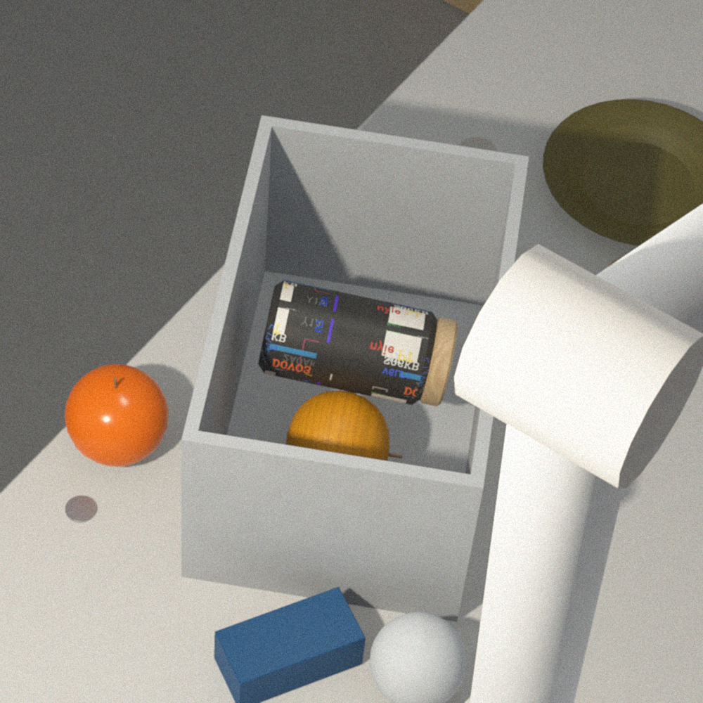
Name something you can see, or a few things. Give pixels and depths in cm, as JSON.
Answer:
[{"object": "plate", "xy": [626, 167], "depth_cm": 181.5}, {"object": "jar", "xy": [357, 344], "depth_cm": 153.5}]

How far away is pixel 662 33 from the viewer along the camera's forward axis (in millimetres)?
1923

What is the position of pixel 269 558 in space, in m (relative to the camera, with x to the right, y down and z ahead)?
(-0.057, 0.145, 1.510)

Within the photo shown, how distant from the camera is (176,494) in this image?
1.590 m

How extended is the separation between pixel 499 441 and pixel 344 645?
0.782 ft

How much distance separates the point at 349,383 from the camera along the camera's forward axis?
155.0 cm

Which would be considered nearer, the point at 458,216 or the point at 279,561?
the point at 279,561

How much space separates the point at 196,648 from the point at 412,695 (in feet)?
0.534

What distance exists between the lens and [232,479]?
4.723ft

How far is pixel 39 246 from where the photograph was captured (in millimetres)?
2797

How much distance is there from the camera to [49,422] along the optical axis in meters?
2.627

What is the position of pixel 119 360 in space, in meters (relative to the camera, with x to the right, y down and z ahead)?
(-0.289, 0.011, 2.692)

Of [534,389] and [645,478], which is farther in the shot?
[645,478]

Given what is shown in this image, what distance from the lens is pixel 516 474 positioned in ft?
3.094

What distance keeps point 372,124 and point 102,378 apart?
39.5cm

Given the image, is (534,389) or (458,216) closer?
(534,389)

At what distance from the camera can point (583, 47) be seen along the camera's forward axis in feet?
6.254

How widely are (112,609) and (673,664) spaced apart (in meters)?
0.400
